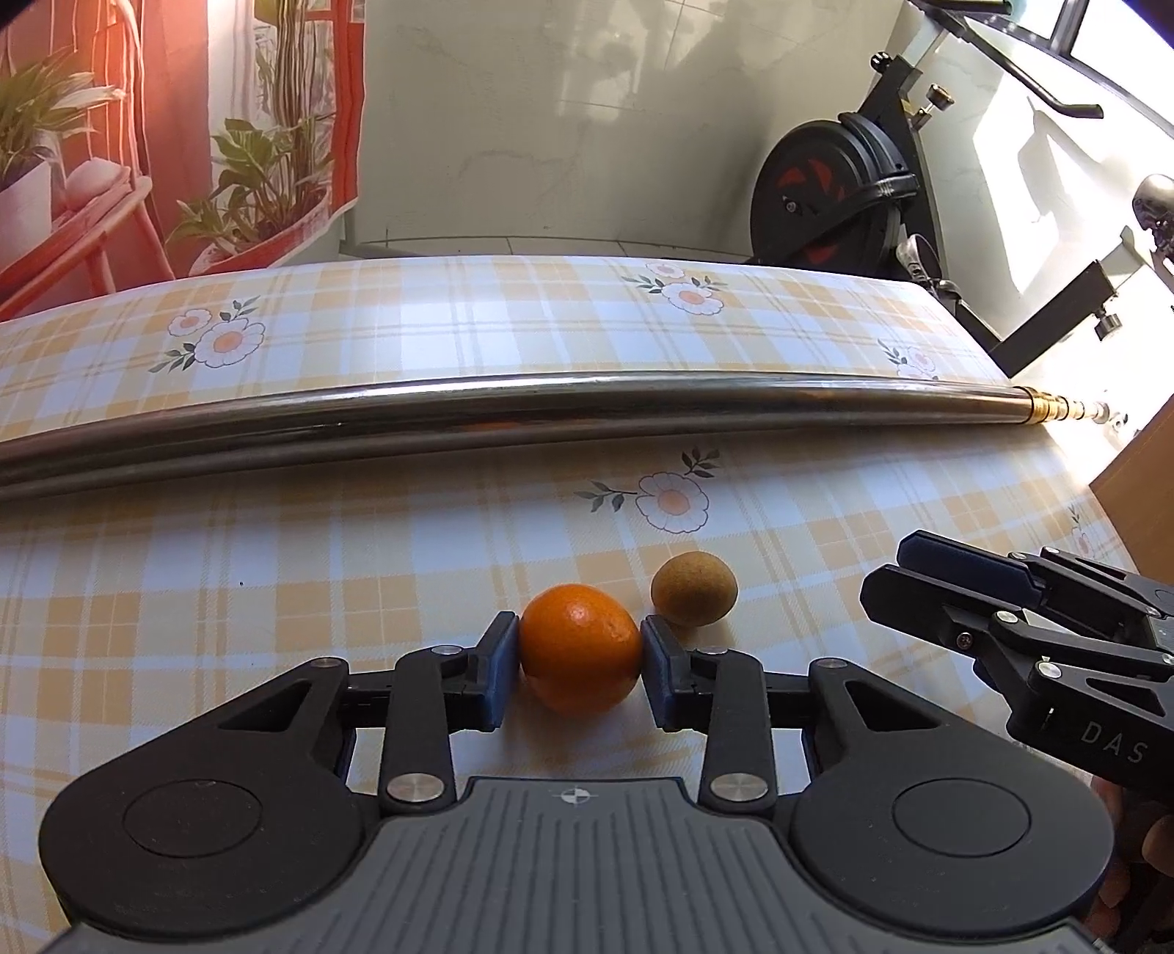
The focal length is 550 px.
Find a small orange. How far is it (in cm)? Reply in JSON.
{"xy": [580, 647], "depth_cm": 13.1}
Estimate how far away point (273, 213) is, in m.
0.692
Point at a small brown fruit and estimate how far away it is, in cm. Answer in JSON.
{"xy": [695, 588], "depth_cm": 17.2}
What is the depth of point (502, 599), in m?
0.180
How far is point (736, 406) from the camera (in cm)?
23.3
